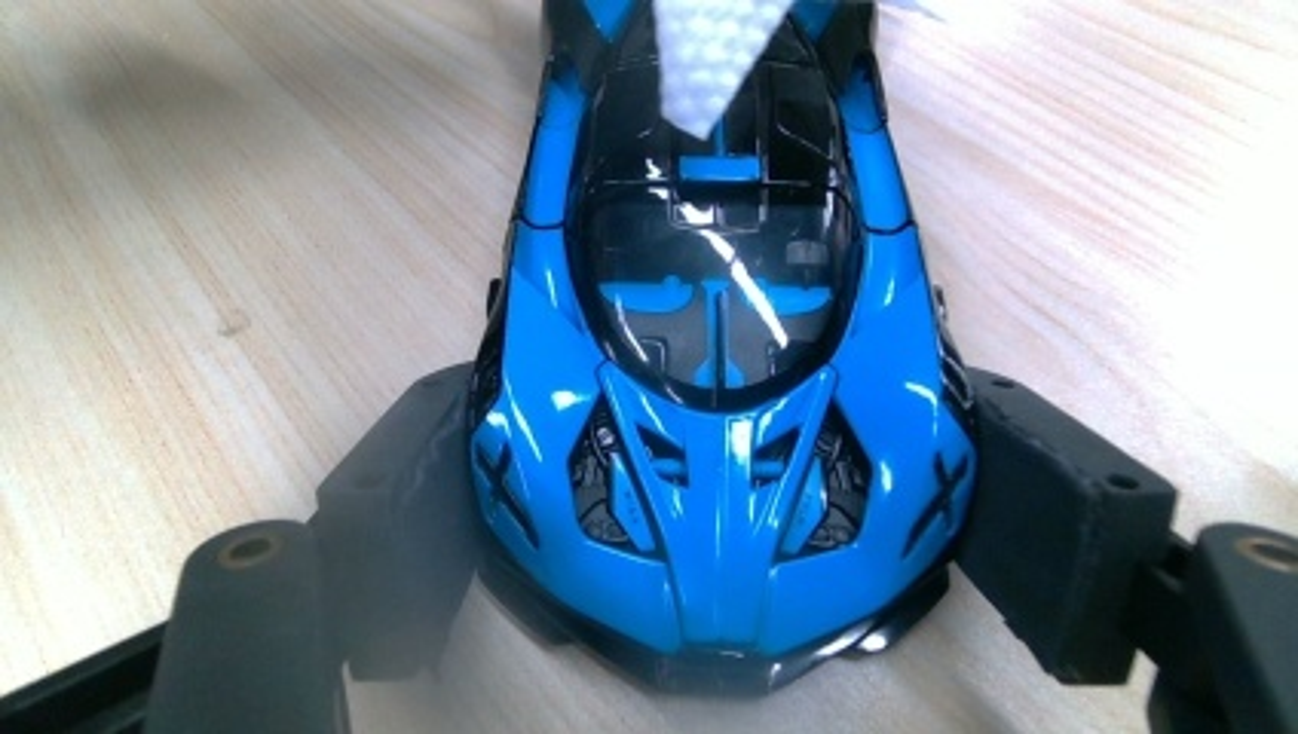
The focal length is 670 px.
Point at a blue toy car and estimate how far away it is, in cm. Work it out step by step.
Location: (724, 402)
Edge pixels: (485, 345), (950, 345)
Span in pixels = 950 - 485 = 465 px
Actual span: about 5.7 cm
Distance from the camera = focal length * actual span / span in pixels = 670 * 5.7 / 465 = 8.2 cm
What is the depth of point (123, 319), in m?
0.12
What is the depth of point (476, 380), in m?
0.08
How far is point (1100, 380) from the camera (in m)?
0.12
